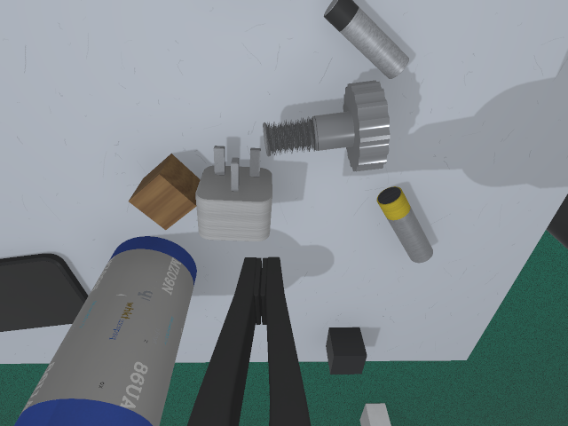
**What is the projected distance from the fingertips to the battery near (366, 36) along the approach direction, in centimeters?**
8.0 cm.

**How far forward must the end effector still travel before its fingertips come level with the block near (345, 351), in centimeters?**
7.3 cm.

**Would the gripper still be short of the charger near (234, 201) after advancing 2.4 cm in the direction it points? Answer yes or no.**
Yes.

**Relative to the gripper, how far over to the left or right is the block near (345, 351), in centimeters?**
Right by 6.6 cm.

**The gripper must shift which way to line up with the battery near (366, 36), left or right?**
Right.

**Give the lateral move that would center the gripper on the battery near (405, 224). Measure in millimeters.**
Right by 94 mm.

